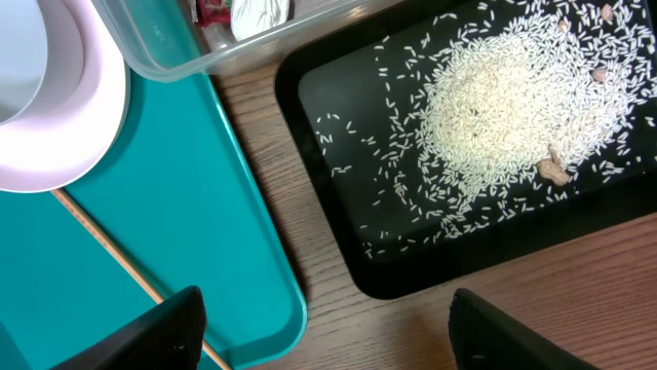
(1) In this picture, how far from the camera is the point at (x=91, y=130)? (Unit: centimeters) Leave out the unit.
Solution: 26.1
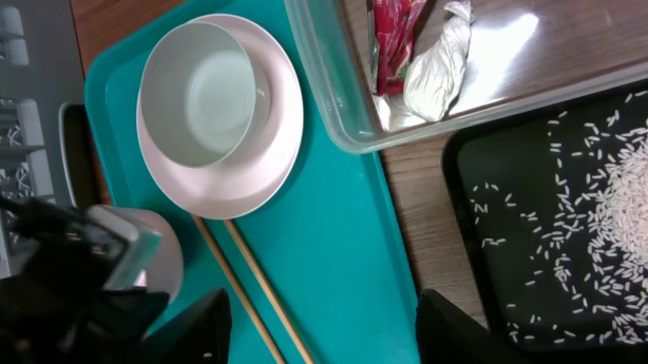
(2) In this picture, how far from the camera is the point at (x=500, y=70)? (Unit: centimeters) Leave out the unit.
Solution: 24.7
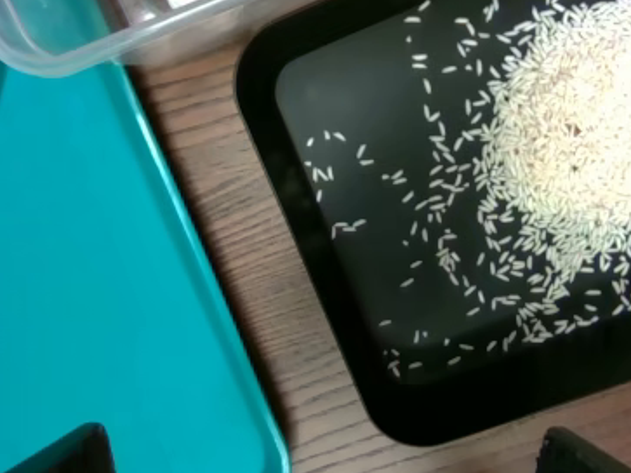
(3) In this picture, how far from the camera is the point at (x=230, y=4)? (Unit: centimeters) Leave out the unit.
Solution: 16.1
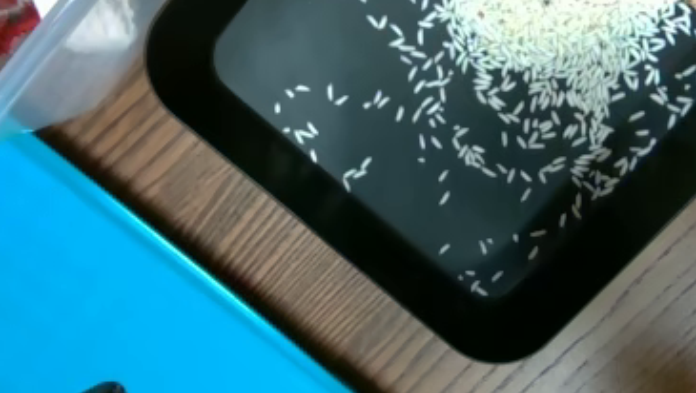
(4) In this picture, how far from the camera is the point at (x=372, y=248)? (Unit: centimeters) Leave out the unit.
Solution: 26.4
